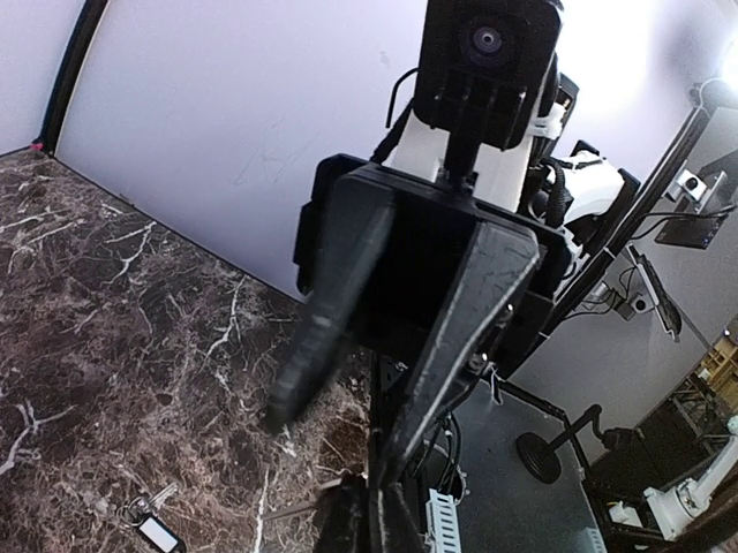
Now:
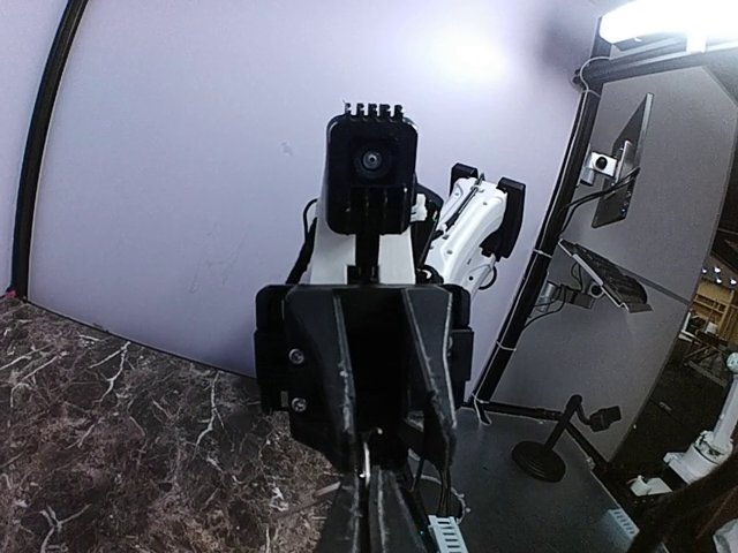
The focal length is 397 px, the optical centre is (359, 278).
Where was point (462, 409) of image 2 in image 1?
[480, 381]
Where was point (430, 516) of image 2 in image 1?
[431, 490]
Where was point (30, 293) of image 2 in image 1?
[58, 149]
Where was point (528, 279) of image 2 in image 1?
[585, 272]
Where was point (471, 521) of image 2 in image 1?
[467, 504]
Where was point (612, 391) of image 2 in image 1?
[613, 406]
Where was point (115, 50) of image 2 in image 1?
out of view
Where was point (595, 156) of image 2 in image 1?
[687, 174]
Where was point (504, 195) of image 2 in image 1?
[620, 182]
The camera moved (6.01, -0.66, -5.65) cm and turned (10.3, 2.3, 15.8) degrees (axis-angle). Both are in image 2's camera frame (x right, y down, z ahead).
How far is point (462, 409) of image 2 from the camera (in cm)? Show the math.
Match in image 1: (480, 381)
Lens distortion: too large to triangulate
Depth ≈ 77.7 cm
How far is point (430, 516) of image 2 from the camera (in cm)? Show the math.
Match in image 1: (431, 490)
Lens distortion: too large to triangulate
Depth ≈ 45.1 cm
